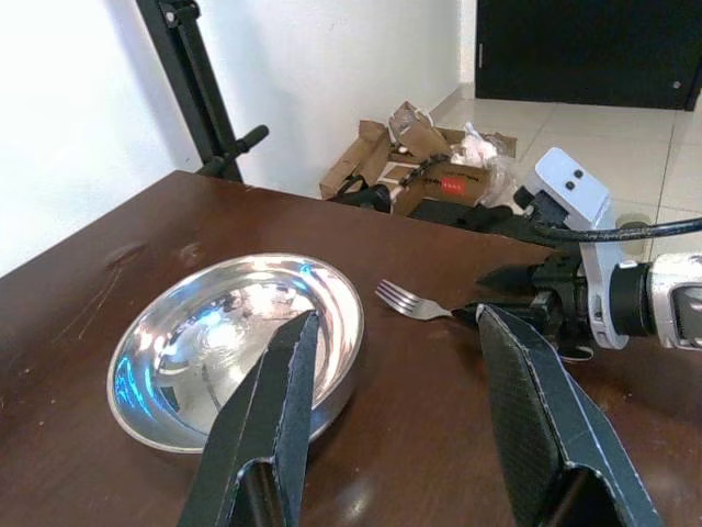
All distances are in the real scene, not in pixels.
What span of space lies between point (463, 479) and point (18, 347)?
42.7 cm

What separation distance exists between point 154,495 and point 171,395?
6.5 cm

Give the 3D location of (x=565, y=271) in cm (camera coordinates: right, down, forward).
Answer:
(14.1, 0.7, 30.0)

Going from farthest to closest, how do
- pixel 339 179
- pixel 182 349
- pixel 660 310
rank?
pixel 339 179, pixel 182 349, pixel 660 310

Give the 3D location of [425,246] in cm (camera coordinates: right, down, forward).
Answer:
(6.9, -1.5, 44.7)

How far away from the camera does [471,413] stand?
0.986 feet

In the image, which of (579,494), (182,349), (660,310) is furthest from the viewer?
(182,349)

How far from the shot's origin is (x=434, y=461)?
0.280 m

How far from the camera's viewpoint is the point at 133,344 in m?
0.322

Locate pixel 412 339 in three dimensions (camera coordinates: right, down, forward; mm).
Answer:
(46, 63, 358)

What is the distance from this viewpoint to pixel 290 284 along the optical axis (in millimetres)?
358

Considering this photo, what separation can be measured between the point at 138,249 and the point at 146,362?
9.98 inches

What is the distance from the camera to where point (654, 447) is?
266mm

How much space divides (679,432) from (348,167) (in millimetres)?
1290

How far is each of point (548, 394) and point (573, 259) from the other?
26.6 centimetres

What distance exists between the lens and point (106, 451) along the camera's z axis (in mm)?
330

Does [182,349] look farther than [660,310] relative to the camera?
Yes

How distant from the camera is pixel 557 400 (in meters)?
0.073

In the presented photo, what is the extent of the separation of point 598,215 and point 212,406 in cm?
28.2

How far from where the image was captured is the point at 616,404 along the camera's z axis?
28.9 centimetres

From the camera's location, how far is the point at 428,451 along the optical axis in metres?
0.286

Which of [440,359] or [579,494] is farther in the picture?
[440,359]

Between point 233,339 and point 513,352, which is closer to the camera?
point 513,352
